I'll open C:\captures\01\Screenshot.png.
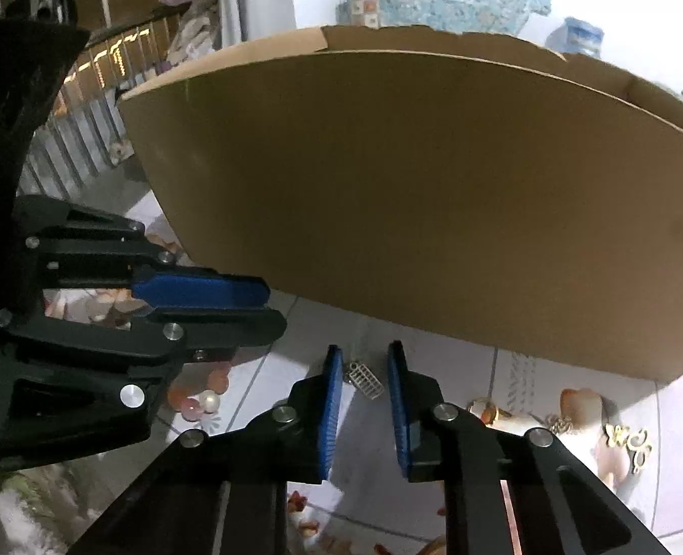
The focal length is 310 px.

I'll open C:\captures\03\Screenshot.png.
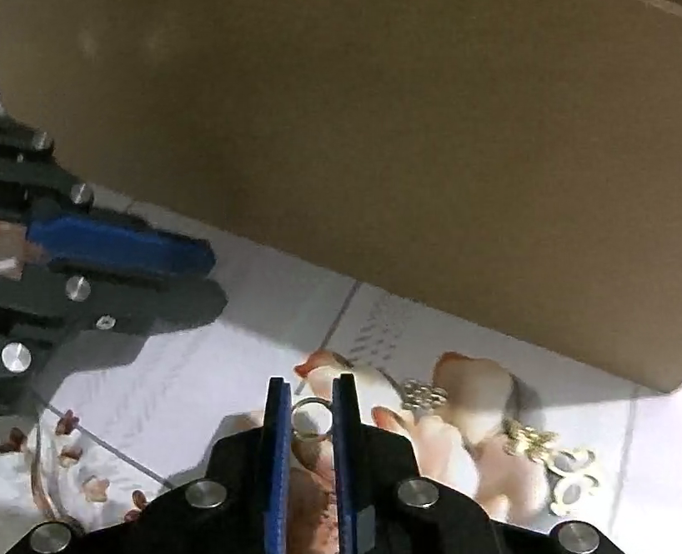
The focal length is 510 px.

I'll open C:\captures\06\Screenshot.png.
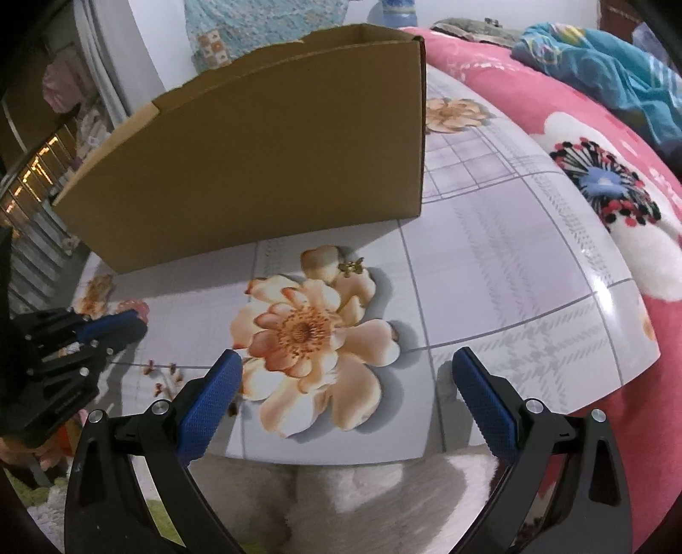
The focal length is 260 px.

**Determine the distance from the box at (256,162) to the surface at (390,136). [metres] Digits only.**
0.068

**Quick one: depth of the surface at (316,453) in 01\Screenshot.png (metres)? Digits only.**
0.072

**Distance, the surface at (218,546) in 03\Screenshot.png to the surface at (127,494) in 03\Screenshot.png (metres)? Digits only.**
0.081

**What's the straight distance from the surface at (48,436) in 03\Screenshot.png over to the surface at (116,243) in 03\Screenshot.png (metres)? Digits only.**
0.069

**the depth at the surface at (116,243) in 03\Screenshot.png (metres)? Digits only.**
0.156

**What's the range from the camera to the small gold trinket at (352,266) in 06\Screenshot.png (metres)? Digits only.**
0.153

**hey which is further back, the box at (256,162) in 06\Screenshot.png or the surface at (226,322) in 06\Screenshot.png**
surface at (226,322) in 06\Screenshot.png

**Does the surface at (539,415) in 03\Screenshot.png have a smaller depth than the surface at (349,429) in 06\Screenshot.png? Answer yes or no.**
no

